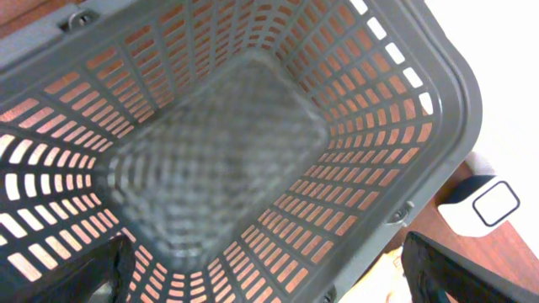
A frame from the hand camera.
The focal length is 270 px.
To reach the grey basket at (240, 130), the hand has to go left.
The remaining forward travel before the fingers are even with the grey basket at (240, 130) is 36.6 centimeters.
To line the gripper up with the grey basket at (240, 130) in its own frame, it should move 5.2 centimeters to the left and 10.1 centimeters down.
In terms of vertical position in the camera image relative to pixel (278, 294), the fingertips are further up.
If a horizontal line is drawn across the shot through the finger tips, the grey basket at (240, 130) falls above it.
